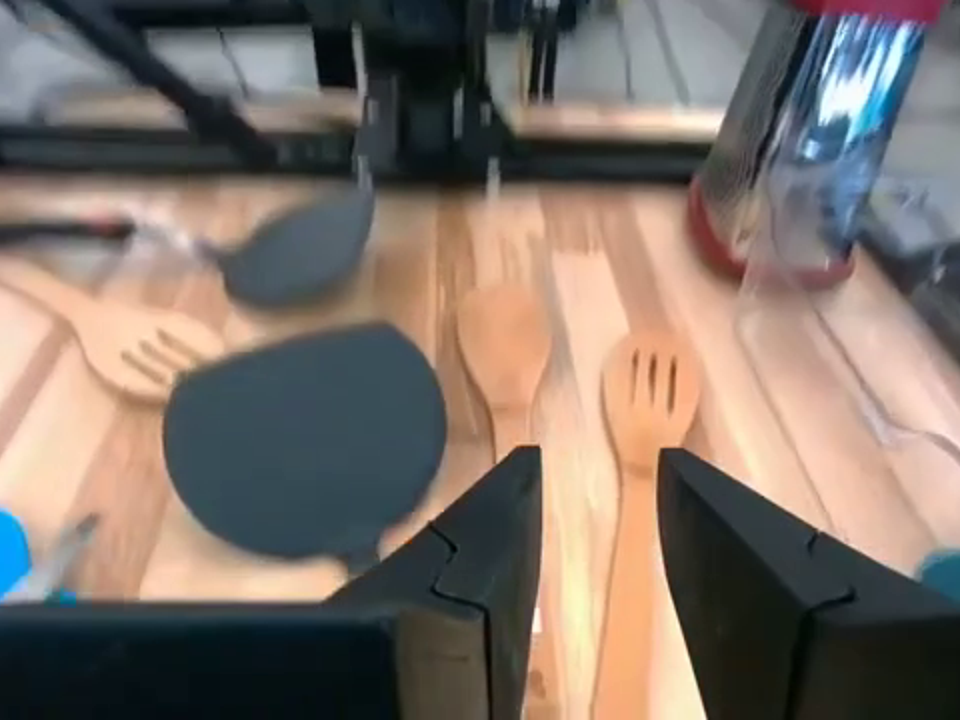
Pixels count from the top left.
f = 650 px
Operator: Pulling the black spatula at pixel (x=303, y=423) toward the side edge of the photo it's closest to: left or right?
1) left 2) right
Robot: 1
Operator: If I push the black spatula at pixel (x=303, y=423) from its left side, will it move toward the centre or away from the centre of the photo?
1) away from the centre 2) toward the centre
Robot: 2
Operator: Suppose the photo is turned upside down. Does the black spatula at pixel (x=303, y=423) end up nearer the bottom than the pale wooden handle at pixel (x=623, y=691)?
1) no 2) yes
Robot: 2
